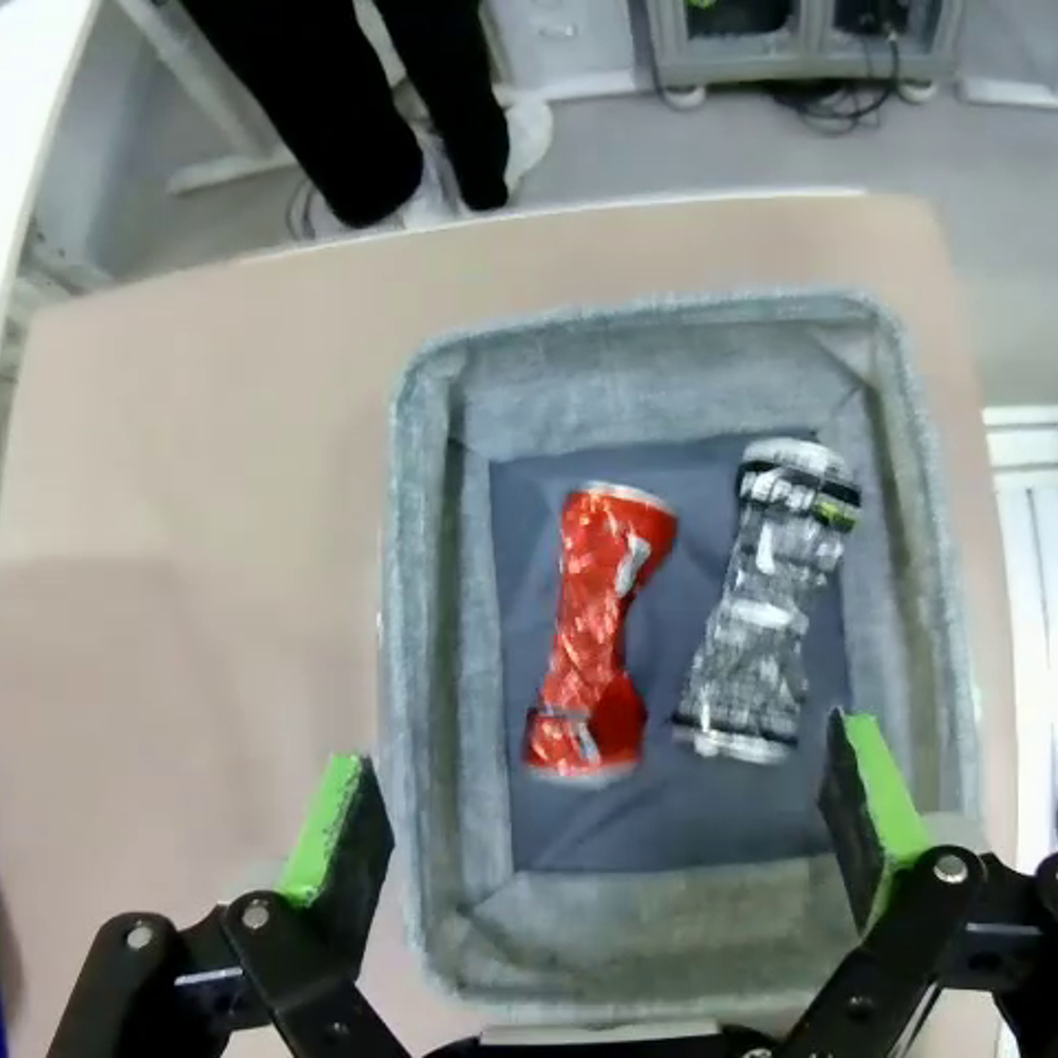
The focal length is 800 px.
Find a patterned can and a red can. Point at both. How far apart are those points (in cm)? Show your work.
Patterned can: pixel (765, 602), depth: about 30.9 cm
Red can: pixel (589, 657), depth: about 32.3 cm
Offset in the image plane: about 7.5 cm
Depth offset = 32.3 - 30.9 = 1.4 cm
Total distance = sqrt(offset in the image plane^2 + depth offset^2) = sqrt(7.5^2 + 1.4^2) = 7.6 cm
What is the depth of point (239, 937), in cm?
9.6
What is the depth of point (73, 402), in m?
0.487
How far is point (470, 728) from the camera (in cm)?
36.6
